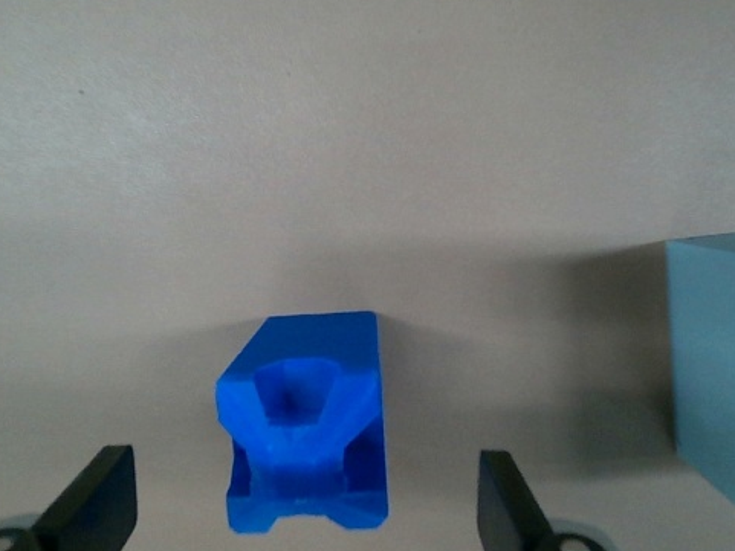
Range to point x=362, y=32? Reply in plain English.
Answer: Point x=362, y=32 sits about 22.4 centimetres away.
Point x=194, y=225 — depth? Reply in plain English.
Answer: Around 23.4 centimetres.
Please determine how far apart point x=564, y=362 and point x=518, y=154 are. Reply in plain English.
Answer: roughly 8.6 centimetres
